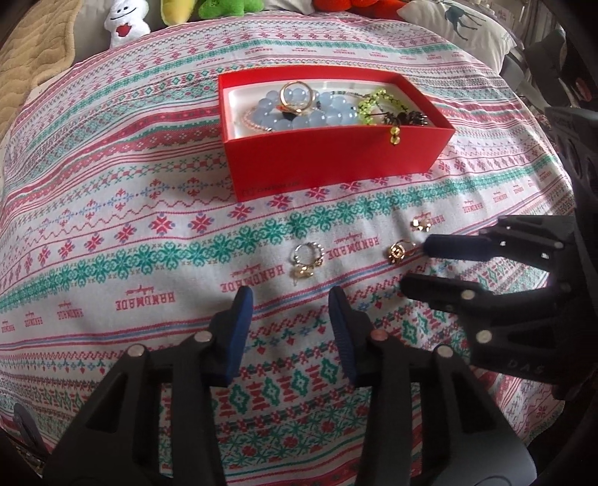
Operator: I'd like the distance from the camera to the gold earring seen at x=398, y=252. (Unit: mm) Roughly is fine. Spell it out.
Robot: One hundred fifty-two millimetres
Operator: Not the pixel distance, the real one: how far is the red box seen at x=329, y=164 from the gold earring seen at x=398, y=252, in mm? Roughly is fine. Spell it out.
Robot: Seventy-nine millimetres
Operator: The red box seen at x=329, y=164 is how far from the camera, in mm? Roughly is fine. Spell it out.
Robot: One hundred fifty-one millimetres
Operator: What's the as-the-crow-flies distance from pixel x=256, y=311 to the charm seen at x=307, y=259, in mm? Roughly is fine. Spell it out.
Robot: Forty-five millimetres
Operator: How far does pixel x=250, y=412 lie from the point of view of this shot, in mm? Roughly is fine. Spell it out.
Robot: Ninety-four millimetres
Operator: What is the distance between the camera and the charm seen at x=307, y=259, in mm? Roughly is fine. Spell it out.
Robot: One hundred forty-five millimetres
